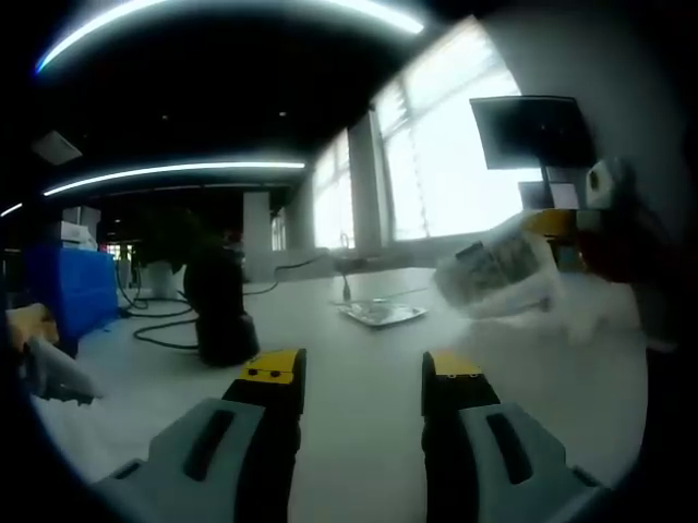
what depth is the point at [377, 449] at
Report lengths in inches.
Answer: approximately 4.3 inches
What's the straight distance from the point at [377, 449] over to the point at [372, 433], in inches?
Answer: approximately 0.8 inches
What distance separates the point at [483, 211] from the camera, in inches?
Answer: approximately 56.6 inches
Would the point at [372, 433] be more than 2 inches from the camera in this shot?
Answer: yes
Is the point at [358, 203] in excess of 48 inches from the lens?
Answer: yes
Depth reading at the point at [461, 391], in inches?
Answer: approximately 2.7 inches
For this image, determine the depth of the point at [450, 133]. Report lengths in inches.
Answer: approximately 62.1 inches
